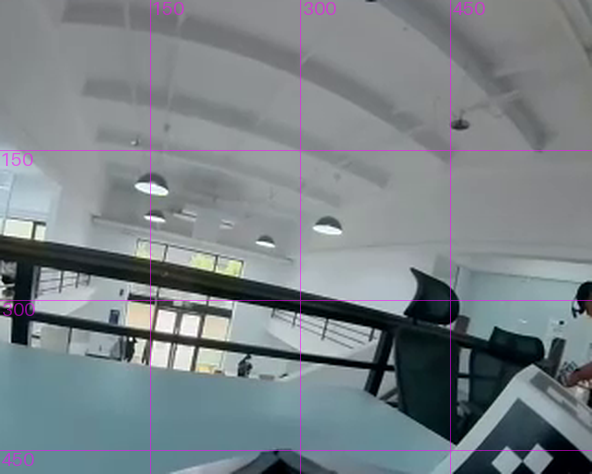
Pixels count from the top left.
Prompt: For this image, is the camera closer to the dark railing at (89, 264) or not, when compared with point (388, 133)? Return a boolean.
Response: true

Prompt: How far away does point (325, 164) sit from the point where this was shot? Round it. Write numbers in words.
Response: five hundred seventy-two centimetres

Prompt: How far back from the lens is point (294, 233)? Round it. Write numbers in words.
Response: seven hundred fifty-four centimetres

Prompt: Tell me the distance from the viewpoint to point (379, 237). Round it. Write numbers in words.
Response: five hundred ninety-nine centimetres

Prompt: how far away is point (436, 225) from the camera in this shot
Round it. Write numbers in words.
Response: five hundred eleven centimetres

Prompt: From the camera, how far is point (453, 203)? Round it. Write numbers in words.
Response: four hundred ninety-seven centimetres

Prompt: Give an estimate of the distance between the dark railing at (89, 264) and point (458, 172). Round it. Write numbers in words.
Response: five hundred seventy-nine centimetres

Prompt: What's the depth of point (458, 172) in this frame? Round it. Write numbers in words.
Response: five hundred nine centimetres

